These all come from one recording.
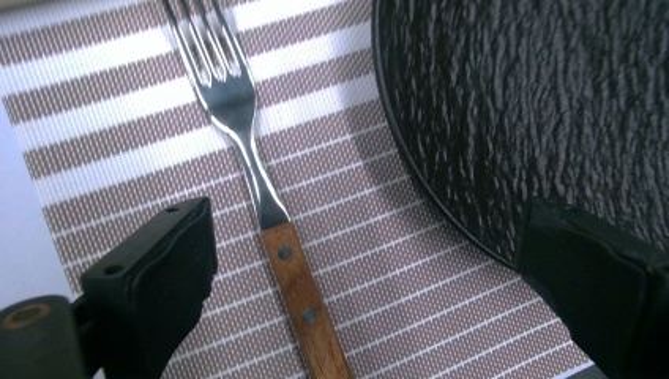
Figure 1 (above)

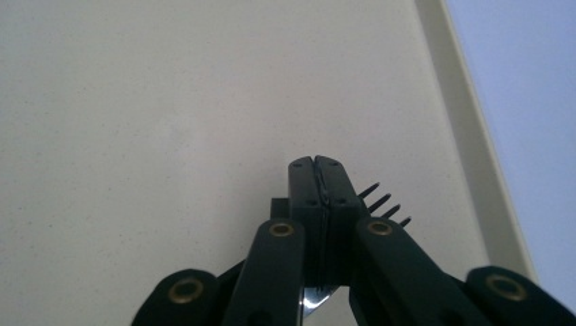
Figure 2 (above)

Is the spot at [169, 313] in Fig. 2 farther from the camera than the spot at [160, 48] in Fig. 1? no
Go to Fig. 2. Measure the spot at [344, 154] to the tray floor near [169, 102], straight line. 9 centimeters
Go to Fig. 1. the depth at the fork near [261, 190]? 14 centimeters
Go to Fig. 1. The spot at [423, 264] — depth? 15 centimeters
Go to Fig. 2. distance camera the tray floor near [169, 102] 14 centimeters
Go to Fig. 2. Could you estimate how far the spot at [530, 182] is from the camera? 15 centimeters
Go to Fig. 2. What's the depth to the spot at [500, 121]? 16 centimeters
